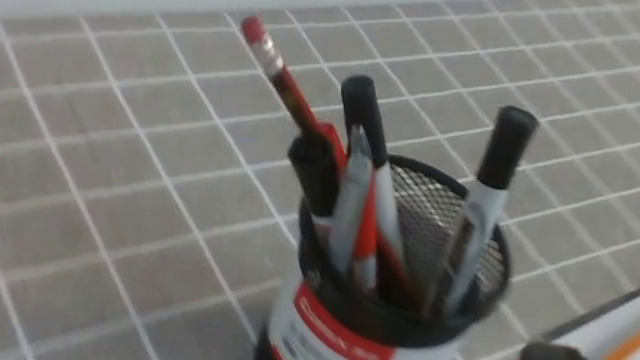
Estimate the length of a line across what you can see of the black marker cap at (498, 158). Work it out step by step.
True size ≈ 3.1 cm
Edge pixels: (485, 185), (522, 110)
Size in the image = √((522 − 485)² + (185 − 110)²) = 84 px
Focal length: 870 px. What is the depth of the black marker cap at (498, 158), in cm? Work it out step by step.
Distance from the camera = focal length × true size / size in the image = 870 × 3.1 / 84 = 32.1 cm
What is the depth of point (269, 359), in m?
0.385
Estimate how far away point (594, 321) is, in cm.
49.2
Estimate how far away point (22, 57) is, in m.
0.506
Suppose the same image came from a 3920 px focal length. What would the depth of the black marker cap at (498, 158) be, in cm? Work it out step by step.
Distance from the camera = focal length × true size / size in the image = 3920 × 3.1 / 84 = 144.7 cm
